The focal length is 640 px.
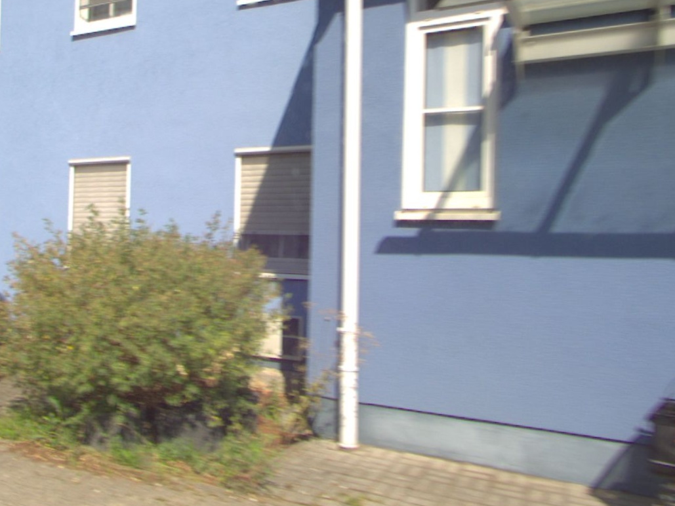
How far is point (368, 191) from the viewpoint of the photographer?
180 inches

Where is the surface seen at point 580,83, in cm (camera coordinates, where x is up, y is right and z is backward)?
(99, 144, -412)

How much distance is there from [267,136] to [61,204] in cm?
300

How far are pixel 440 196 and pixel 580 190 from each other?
33.7 inches

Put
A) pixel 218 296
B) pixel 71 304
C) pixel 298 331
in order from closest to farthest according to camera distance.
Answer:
pixel 71 304, pixel 218 296, pixel 298 331

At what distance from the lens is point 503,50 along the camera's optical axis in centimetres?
437

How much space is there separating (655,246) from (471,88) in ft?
4.85

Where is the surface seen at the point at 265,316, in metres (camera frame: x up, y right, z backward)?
(-0.41, -0.49, -4.32)

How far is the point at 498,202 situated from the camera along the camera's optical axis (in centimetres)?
439

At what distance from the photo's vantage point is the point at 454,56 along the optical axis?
14.9 ft

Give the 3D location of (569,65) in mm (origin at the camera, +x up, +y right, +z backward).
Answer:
(1102, 1393, -4138)

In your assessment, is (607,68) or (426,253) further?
(426,253)

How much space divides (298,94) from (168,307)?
10.3ft

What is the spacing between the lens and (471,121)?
4525 mm

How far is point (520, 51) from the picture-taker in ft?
13.8

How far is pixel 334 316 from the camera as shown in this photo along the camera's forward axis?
4.48 metres

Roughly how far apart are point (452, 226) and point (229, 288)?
1.52 meters

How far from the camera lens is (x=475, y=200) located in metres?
4.45

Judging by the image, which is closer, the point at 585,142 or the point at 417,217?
the point at 585,142

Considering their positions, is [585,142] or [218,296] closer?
[585,142]

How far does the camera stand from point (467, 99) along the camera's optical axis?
14.8ft

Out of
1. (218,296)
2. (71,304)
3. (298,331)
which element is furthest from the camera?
(298,331)

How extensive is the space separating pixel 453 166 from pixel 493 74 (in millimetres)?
632
